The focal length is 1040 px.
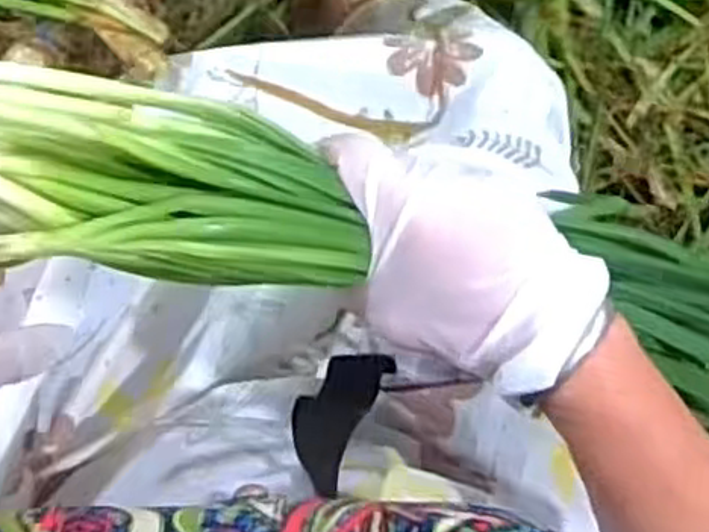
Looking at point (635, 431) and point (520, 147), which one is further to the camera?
point (520, 147)

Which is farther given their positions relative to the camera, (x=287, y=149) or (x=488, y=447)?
(x=488, y=447)

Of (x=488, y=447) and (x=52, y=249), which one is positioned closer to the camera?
(x=52, y=249)

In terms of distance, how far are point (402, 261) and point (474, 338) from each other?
0.040 metres

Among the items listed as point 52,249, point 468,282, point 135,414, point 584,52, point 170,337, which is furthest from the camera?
point 584,52

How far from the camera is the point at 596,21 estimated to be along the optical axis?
0.988 metres

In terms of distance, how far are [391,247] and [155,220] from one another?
9.2cm

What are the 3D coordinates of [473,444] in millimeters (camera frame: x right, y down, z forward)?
(64, 96, 560)

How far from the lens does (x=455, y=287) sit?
15.34 inches

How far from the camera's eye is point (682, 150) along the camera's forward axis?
1008 mm

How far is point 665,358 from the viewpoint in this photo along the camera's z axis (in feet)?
1.739

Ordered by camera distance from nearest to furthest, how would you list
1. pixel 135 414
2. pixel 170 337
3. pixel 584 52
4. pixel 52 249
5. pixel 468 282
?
pixel 52 249 < pixel 468 282 < pixel 135 414 < pixel 170 337 < pixel 584 52

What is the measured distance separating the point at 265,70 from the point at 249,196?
0.864ft

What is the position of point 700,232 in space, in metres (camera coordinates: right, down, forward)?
(0.339, -0.033, 1.021)

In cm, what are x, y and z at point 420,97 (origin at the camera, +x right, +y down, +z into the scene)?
(4.0, -10.2, 62.7)

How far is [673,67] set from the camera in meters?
1.003

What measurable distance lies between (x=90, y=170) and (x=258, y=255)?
0.067m

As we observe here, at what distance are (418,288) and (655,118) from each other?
0.680 m

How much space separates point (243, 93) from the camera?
0.626m

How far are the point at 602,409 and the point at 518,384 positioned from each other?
3.3 centimetres

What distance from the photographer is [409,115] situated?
24.91 inches

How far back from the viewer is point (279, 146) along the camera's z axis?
397 mm

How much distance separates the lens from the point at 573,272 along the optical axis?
403mm
